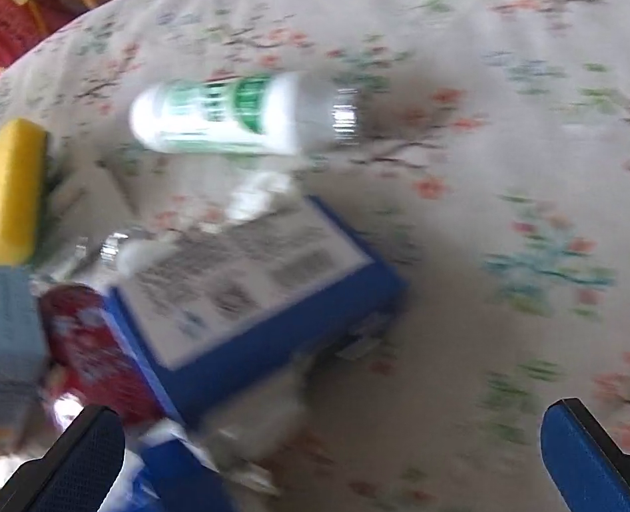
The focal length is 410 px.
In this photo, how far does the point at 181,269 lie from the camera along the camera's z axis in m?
0.151

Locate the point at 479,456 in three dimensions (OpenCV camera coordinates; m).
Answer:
(0.061, 0.075, 0.149)

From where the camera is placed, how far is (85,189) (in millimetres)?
248

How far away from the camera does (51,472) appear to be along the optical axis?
0.218 ft

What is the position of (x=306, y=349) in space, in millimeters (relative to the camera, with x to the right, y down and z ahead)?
(-3, 31, 148)

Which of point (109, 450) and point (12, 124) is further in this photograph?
point (12, 124)

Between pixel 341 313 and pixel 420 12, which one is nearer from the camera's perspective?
pixel 341 313

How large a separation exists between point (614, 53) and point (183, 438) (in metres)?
0.259

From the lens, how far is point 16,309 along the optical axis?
170 mm

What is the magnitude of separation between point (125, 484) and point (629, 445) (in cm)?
18.0

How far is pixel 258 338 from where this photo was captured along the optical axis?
0.140 metres

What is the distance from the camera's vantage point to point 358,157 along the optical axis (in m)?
0.208

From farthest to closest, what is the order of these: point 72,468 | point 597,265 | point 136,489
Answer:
1. point 597,265
2. point 136,489
3. point 72,468

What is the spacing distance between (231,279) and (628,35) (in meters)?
0.232

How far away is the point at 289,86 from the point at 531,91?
11.4 centimetres

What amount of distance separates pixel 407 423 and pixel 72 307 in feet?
0.511

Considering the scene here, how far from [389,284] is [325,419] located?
6.2 centimetres

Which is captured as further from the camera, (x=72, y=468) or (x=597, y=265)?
(x=597, y=265)

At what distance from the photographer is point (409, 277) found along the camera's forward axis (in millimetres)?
182

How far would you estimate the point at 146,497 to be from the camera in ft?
0.394

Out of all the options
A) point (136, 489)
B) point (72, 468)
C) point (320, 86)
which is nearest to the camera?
point (72, 468)

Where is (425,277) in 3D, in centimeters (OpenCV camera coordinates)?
(4.5, 0.9, 17.9)

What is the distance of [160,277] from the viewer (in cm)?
14.9
